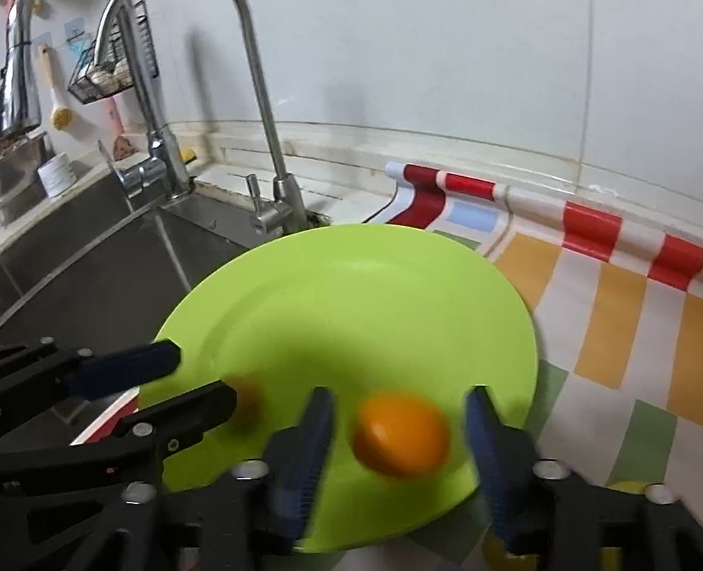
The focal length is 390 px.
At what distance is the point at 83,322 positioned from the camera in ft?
1.089

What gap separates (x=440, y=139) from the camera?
0.304 metres

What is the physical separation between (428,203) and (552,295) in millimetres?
144

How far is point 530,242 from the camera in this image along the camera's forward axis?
0.268 m

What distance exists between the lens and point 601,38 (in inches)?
6.64

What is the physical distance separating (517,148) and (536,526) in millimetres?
270

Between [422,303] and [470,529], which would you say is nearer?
[470,529]

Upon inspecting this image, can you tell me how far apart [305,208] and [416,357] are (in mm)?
221

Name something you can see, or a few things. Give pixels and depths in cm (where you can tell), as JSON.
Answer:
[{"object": "yellow fruit", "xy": [503, 558]}, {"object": "lime-green plate", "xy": [344, 288], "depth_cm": 25.2}, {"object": "larger orange fruit", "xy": [402, 440], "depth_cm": 10.2}, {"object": "mat", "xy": [645, 337], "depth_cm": 18.0}]

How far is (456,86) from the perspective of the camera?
0.264m

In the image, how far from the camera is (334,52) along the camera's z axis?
319 mm

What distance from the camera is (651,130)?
0.181m

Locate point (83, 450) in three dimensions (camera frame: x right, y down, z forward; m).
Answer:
(-0.082, 0.047, 0.088)

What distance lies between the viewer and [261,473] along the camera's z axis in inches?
2.89

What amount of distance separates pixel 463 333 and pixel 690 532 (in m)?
0.162

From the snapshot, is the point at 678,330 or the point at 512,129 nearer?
the point at 678,330

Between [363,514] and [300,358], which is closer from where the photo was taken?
[363,514]

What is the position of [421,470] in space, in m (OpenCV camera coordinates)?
(0.020, 0.056, 0.107)
